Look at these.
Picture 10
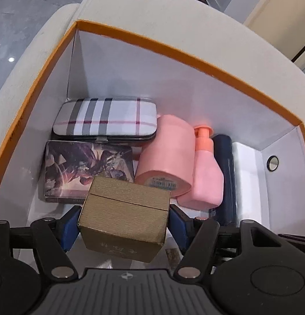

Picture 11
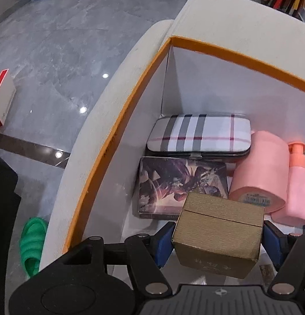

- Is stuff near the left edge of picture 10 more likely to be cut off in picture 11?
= no
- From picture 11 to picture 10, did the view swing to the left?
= no
